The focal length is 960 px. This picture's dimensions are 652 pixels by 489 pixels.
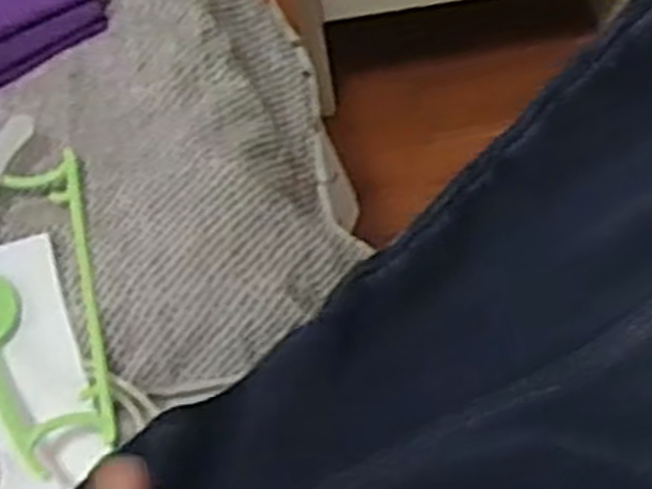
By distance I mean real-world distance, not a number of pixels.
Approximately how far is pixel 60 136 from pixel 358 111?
91.6 cm

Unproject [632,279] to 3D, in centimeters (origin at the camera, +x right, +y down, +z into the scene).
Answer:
(13.3, 1.5, 40.1)

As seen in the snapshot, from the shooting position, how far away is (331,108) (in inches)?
66.91

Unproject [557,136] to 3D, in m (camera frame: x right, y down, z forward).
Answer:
(0.104, -0.048, 0.419)

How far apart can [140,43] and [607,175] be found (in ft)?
2.027

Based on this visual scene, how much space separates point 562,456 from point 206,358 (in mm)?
409

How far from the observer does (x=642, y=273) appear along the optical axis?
0.399m

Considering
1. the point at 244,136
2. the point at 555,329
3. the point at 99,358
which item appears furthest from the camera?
the point at 244,136

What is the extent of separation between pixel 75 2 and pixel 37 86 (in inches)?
4.36

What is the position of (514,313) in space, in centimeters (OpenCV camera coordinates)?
(8.6, 3.1, 42.6)

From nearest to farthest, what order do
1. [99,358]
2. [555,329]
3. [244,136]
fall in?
[555,329], [99,358], [244,136]

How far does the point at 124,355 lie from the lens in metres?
0.761

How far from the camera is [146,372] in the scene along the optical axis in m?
0.761

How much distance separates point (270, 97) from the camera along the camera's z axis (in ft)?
3.263

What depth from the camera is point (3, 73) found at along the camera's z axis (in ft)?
3.098

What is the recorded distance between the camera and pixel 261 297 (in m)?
0.772

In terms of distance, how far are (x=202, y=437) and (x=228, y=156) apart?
0.415 m

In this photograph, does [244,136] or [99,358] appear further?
[244,136]

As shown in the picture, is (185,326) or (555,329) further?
(185,326)

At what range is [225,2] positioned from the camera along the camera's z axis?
3.307 feet

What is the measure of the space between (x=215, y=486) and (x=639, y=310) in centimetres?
20.4

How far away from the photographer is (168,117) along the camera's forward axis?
34.43 inches
